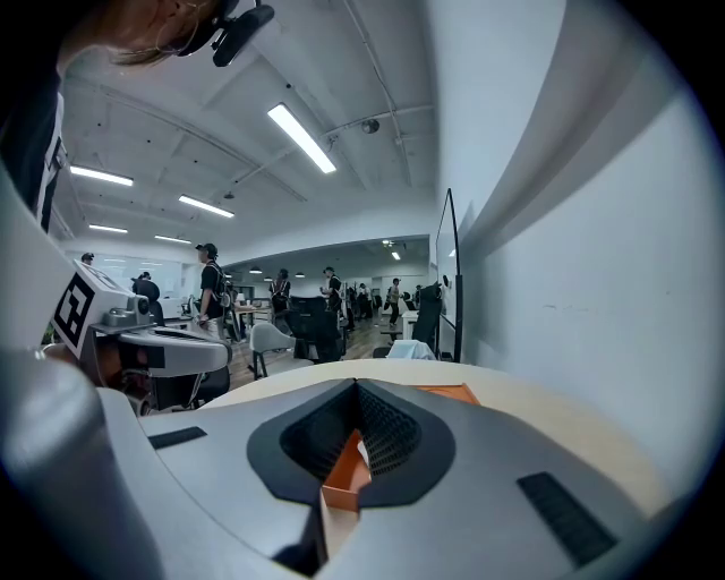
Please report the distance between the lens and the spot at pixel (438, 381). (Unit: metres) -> 0.518 m, roughly.
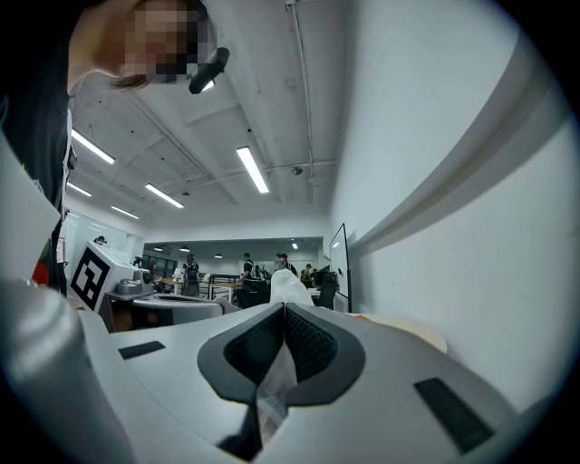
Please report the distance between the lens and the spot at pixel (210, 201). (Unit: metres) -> 4.163 m, roughly.
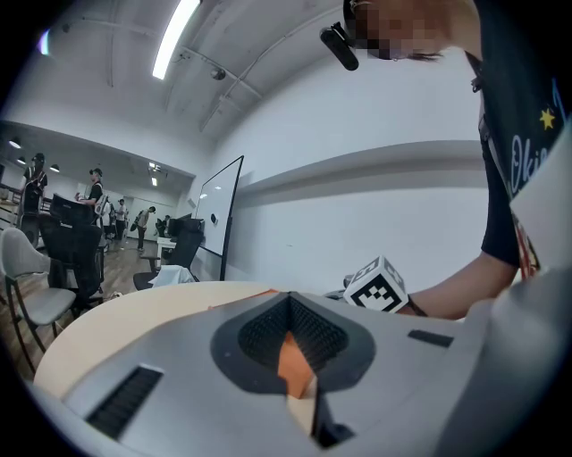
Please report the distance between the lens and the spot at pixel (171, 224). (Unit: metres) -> 2.921 m, roughly.
